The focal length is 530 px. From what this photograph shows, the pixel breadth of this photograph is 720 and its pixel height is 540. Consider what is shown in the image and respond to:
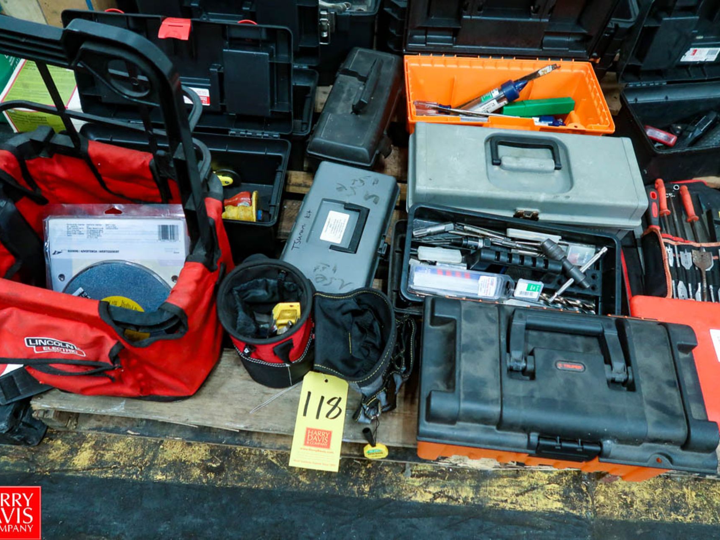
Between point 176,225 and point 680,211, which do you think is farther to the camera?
point 680,211

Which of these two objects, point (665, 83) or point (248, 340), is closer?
point (248, 340)

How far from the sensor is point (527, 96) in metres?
1.74

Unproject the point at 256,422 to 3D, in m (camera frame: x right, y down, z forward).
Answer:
(-0.25, 0.36, 1.27)

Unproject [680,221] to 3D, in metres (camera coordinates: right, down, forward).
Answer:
(0.95, -0.14, 1.56)

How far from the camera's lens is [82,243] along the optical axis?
130 centimetres

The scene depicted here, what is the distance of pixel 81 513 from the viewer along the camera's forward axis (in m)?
1.43

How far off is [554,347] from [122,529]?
119 cm

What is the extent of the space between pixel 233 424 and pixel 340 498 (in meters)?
0.40

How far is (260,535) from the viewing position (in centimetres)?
140

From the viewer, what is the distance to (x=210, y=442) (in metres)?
1.37

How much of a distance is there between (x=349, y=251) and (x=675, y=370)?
29.0 inches

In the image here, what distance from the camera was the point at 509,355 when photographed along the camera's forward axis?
3.42 feet

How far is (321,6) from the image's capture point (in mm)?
1644

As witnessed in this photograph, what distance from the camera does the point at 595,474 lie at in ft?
4.74

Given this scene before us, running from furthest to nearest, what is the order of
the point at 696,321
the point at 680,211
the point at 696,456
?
1. the point at 680,211
2. the point at 696,321
3. the point at 696,456

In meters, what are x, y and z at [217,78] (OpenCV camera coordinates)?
(-0.39, -0.53, 1.47)

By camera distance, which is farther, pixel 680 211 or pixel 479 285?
pixel 680 211

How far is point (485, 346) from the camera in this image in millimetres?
1051

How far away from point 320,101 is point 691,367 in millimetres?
1363

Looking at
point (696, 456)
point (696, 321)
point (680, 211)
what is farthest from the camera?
point (680, 211)

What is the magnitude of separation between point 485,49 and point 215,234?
1.13 metres

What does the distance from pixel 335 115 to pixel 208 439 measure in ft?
3.13
